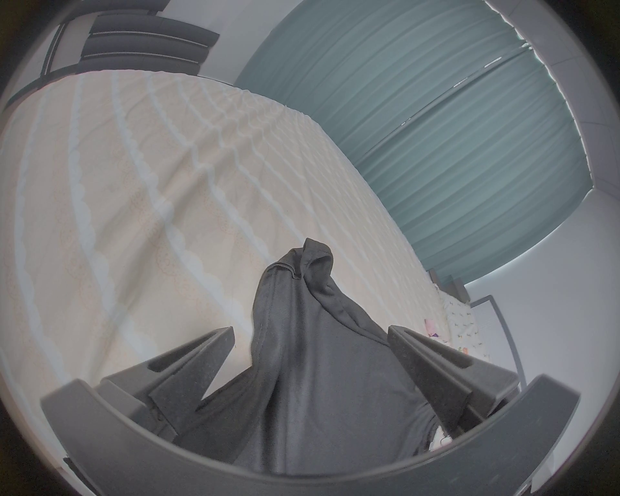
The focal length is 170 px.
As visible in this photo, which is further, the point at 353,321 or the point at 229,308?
the point at 353,321

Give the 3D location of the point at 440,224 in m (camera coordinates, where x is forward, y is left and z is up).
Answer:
(1.267, -1.182, 0.216)

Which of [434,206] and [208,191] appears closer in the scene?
[208,191]

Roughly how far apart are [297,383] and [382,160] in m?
1.538

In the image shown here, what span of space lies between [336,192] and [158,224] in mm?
463

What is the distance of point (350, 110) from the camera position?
114.9 centimetres

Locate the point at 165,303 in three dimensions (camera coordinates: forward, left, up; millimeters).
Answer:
(105, 114, -44)

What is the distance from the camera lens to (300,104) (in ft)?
4.161

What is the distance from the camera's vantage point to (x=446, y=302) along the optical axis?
101.4 centimetres

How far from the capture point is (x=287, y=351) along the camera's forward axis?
0.503 feet

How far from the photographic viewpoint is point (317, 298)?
217mm

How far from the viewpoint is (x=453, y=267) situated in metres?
1.393

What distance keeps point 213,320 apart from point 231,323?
0.016 m

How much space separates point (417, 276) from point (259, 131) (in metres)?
0.961

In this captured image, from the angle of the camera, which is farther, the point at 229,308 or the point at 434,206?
the point at 434,206

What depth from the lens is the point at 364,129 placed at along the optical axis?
1180mm

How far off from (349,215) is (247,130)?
34.5cm

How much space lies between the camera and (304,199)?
0.330m

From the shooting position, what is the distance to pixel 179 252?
5.11 inches

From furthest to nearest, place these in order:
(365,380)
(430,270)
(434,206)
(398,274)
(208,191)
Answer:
(430,270), (434,206), (398,274), (365,380), (208,191)

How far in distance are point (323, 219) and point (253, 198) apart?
161 mm

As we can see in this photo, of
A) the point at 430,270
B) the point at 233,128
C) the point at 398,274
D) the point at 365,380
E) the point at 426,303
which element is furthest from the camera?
the point at 430,270

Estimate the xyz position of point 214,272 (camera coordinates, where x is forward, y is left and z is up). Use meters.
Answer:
(0.147, 0.090, -0.023)
